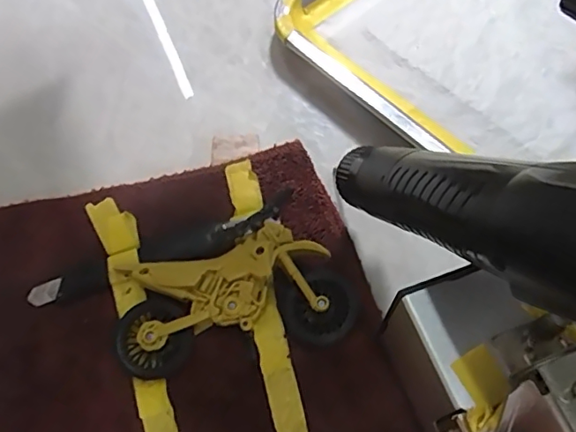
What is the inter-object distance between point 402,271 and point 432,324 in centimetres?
9.4

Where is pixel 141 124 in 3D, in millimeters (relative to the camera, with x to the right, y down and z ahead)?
(-92, -58, 337)

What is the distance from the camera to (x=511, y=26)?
1.205ft

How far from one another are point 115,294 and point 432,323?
0.167 m

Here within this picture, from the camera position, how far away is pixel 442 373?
193mm

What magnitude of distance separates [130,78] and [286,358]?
213 mm

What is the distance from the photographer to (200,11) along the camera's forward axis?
1.255ft

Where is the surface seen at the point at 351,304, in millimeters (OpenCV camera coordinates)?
(33, 46, 273)

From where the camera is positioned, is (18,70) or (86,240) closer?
(86,240)

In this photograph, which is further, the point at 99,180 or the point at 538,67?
the point at 538,67

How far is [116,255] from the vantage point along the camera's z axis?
0.937 ft

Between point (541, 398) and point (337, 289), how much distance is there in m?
0.121

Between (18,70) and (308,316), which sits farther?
(18,70)

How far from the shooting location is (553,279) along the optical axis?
138mm

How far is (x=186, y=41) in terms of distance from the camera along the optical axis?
0.370m

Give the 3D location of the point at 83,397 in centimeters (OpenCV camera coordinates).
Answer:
(-9.9, 8.8, 26.0)

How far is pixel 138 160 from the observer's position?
0.324 meters

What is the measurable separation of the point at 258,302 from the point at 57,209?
5.18 inches

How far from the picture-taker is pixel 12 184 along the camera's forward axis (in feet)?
1.034

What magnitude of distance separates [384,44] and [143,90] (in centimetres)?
16.6

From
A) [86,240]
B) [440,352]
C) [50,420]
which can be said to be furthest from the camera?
[86,240]

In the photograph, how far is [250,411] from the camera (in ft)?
0.834

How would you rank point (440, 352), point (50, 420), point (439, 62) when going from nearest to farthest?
1. point (440, 352)
2. point (50, 420)
3. point (439, 62)
